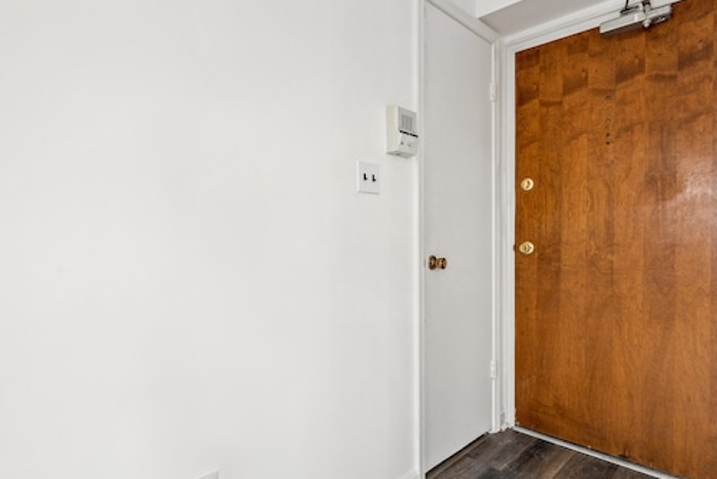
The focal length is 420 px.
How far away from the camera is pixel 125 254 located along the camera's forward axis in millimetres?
1044

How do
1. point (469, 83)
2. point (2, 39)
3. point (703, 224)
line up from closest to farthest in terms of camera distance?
point (2, 39), point (703, 224), point (469, 83)

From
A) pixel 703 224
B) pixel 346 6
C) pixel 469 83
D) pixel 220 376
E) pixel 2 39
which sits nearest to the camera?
pixel 2 39

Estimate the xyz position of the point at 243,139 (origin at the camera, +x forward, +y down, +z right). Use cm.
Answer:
(127, -30, -35)

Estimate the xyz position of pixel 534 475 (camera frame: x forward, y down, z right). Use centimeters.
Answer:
(199, 112, 83)

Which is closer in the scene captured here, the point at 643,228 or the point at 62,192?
the point at 62,192

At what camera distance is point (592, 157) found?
217 cm

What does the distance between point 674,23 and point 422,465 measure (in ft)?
7.62

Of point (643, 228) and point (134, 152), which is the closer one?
point (134, 152)

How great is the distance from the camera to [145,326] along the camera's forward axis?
1.07 metres

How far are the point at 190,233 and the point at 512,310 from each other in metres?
1.96

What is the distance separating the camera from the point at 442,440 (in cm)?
207

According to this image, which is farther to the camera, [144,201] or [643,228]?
[643,228]

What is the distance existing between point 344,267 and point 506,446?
1.50 metres

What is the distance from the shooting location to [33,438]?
0.92 metres

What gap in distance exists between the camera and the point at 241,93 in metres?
1.26

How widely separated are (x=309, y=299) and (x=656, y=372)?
1.72 metres

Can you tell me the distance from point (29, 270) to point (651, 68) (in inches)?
99.9

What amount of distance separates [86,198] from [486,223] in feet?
6.50

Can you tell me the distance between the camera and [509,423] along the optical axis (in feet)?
8.14

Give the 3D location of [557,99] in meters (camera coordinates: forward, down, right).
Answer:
(2.29, -0.76, 1.07)

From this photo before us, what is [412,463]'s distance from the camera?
1.86 meters

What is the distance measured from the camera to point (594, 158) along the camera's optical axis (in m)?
2.17
